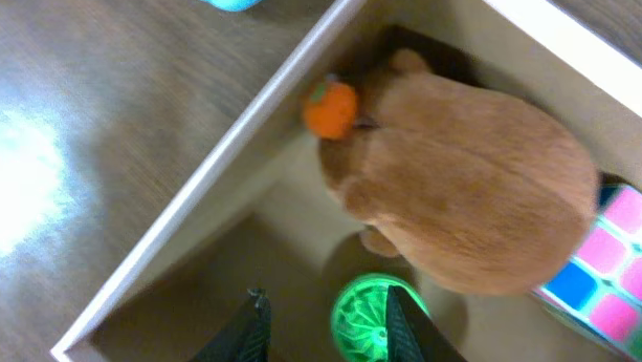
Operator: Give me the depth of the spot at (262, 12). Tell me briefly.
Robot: 22.3 cm from the camera.
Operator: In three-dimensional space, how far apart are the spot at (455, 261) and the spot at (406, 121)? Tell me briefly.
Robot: Estimated: 5.2 cm.
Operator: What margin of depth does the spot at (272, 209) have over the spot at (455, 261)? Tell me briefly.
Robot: Roughly 8.8 cm farther from the camera.
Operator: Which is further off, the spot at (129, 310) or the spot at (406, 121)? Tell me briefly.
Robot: That would be the spot at (129, 310).
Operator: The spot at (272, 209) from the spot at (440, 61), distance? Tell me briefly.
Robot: I get 12.2 cm.
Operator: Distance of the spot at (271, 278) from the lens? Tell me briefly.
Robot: Looks like 20.4 cm.
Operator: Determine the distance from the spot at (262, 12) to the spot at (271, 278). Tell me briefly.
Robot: Straight line: 17.1 cm.
